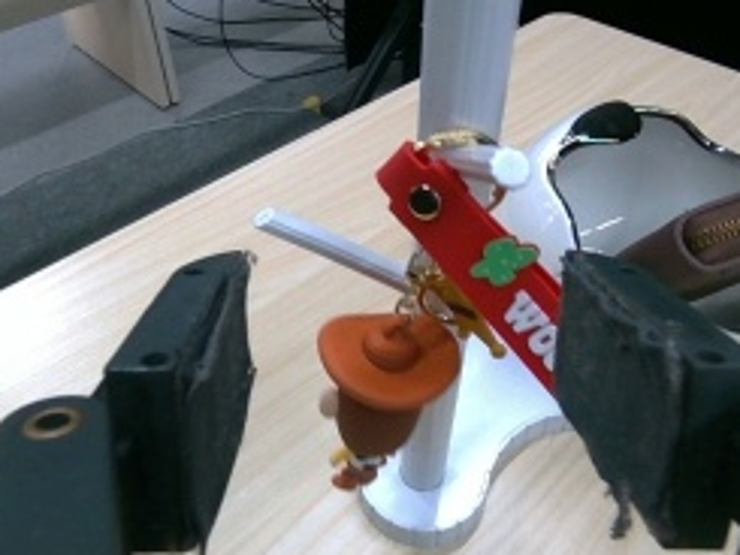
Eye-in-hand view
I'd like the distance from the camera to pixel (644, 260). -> 0.26 m.
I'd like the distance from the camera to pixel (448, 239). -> 0.15 m.
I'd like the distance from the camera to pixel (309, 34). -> 2.02 m.
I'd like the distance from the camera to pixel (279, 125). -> 1.69 m.
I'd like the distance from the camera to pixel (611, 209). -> 0.35 m.
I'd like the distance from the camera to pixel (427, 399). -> 0.18 m.
